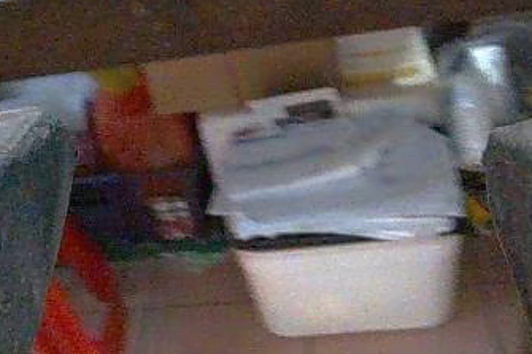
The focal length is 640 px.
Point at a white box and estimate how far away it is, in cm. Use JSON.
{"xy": [367, 284], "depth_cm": 94.3}
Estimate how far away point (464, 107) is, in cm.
95.1
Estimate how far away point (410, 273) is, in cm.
92.0
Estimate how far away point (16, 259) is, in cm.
7.7
